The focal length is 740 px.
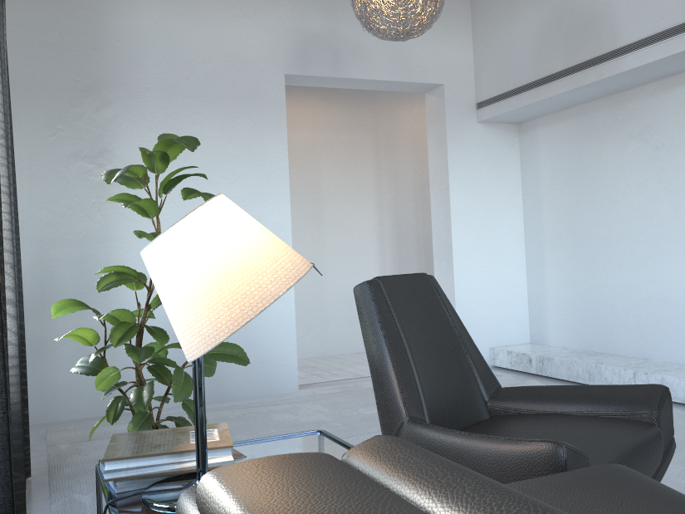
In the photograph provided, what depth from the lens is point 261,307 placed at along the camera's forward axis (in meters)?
1.39

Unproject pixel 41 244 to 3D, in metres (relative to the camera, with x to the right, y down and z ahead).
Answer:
(-1.78, -0.08, 4.45)

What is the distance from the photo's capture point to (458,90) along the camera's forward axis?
5573 millimetres

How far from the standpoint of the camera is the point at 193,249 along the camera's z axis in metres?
1.41

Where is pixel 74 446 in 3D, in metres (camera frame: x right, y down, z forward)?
(-1.34, 0.94, 3.76)

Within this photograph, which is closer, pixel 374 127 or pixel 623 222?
pixel 623 222

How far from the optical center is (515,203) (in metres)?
5.74

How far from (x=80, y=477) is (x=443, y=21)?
160 inches

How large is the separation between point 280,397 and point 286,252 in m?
3.50

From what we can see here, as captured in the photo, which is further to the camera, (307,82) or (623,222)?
(307,82)

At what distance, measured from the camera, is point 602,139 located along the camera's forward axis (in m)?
4.90

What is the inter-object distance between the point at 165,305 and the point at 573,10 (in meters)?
3.93

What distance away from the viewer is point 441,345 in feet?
7.67

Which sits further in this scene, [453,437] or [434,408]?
[434,408]

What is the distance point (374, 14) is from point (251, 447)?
2524 mm

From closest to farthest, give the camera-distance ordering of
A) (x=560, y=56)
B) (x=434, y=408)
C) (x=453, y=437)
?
(x=453, y=437)
(x=434, y=408)
(x=560, y=56)

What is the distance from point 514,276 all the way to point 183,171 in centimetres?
265

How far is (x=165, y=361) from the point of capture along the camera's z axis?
2456 mm

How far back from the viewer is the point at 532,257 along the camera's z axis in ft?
18.7

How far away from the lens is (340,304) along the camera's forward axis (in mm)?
6888

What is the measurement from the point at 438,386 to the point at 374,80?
3.53m

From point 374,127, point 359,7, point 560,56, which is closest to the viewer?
point 359,7

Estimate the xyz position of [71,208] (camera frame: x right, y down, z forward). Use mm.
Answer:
(-1637, -293, 4520)
